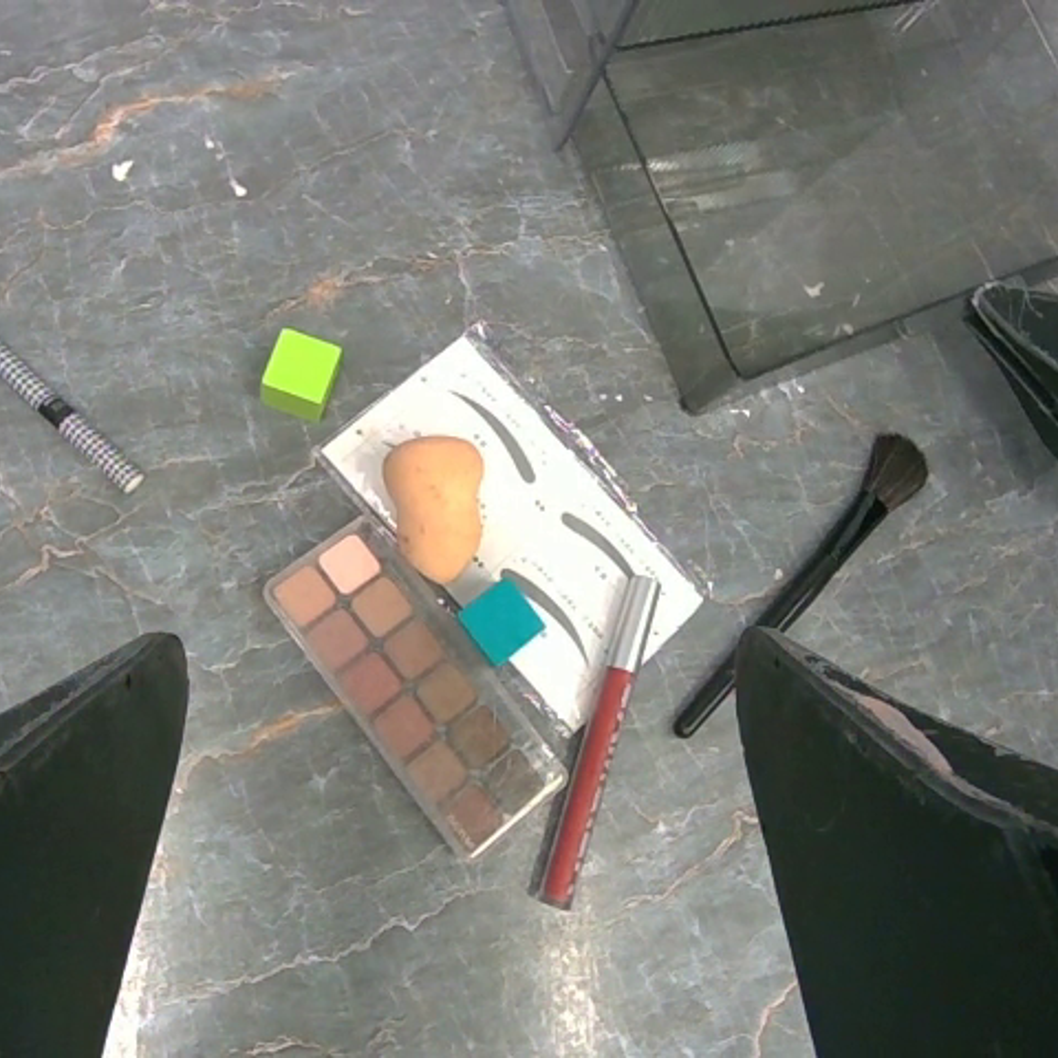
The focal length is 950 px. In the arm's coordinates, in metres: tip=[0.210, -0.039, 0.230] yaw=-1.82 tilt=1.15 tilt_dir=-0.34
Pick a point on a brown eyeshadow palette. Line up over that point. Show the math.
Brown eyeshadow palette: at (413, 717)
Where the gripper would land: (348, 727)
Error right in the image ≈ 0.024 m
Error up in the image ≈ 0.003 m
Image right, in the arm's axes = (cos(yaw), sin(yaw)) = (cos(-1.82), sin(-1.82)) = (-0.247, -0.969)
Image up, in the arm's axes = (-sin(yaw), cos(yaw)) = (0.969, -0.247)
Move = error right × image right + error up × image up = 0.024 × (-0.247, -0.969) + 0.003 × (0.969, -0.247) = (-0.003, -0.024) m
Goal = tip + move = (0.210, -0.039) + (-0.003, -0.024) = (0.207, -0.063) m
Length of the move = √((-0.003)² + (-0.024)²) = 0.024 m
Lined up already (within 0.02 m)? 0.024 ≥ 0.02, so no
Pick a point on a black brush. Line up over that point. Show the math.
Black brush: at (810, 578)
Where the gripper would land: (348, 727)
Error right in the image ≈ 0.196 m
Error up in the image ≈ 0.062 m
Image right, in the arm's axes = (cos(yaw), sin(yaw)) = (cos(-1.82), sin(-1.82)) = (-0.247, -0.969)
Image up, in the arm's axes = (-sin(yaw), cos(yaw)) = (0.969, -0.247)
Move = error right × image right + error up × image up = 0.196 × (-0.247, -0.969) + 0.062 × (0.969, -0.247) = (0.012, -0.205) m
Goal = tip + move = (0.210, -0.039) + (0.012, -0.205) = (0.222, -0.244) m
Length of the move = √(0.012² + (-0.205)²) = 0.205 m
Lined up already (within 0.02 m)? 0.205 ≥ 0.02, so no
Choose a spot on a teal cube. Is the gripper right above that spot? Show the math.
Teal cube: at (499, 620)
Where the gripper would land: (348, 727)
Error right in the image ≈ 0.054 m
Error up in the image ≈ 0.039 m
Image right, in the arm's axes = (cos(yaw), sin(yaw)) = (cos(-1.82), sin(-1.82)) = (-0.247, -0.969)
Image up, in the arm's axes = (-sin(yaw), cos(yaw)) = (0.969, -0.247)
Move = error right × image right + error up × image up = 0.054 × (-0.247, -0.969) + 0.039 × (0.969, -0.247) = (0.024, -0.062) m
Goal = tip + move = (0.210, -0.039) + (0.024, -0.062) = (0.234, -0.101) m
Length of the move = √(0.024² + (-0.062)²) = 0.066 m
Lined up (within 0.02 m)? 0.066 ≥ 0.02, so no
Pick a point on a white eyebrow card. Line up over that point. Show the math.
White eyebrow card: at (554, 474)
Where the gripper would land: (348, 727)
Error right in the image ≈ 0.084 m
Error up in the image ≈ 0.104 m
Image right, in the arm's axes = (cos(yaw), sin(yaw)) = (cos(-1.82), sin(-1.82)) = (-0.247, -0.969)
Image up, in the arm's axes = (-sin(yaw), cos(yaw)) = (0.969, -0.247)
Move = error right × image right + error up × image up = 0.084 × (-0.247, -0.969) + 0.104 × (0.969, -0.247) = (0.080, -0.107) m
Goal = tip + move = (0.210, -0.039) + (0.080, -0.107) = (0.290, -0.146) m
Length of the move = √(0.080² + (-0.107)²) = 0.134 m
Lined up already (within 0.02 m)? 0.134 ≥ 0.02, so no
